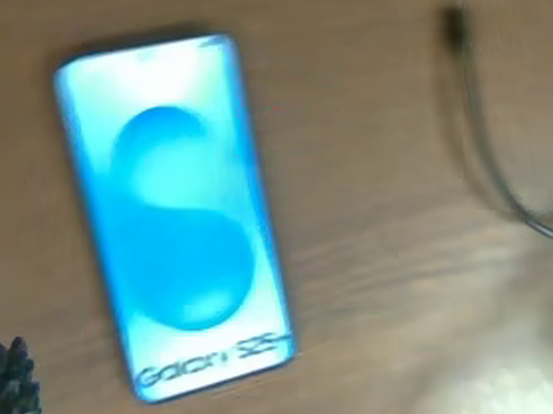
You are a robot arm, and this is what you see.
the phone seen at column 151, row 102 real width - 0.077 metres
